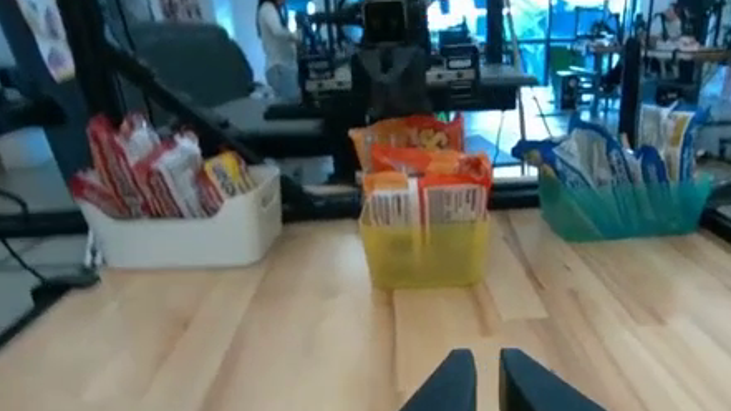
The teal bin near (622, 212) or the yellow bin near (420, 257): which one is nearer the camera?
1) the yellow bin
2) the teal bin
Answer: 1
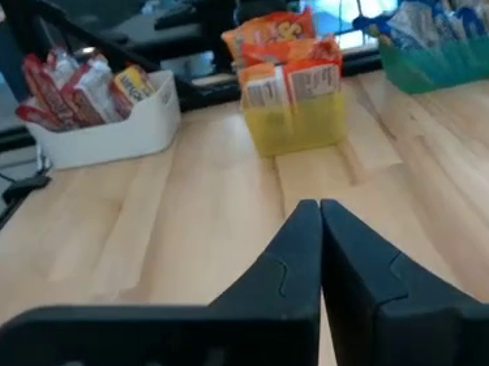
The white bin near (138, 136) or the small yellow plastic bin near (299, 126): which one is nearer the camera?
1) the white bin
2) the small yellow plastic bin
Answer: 2
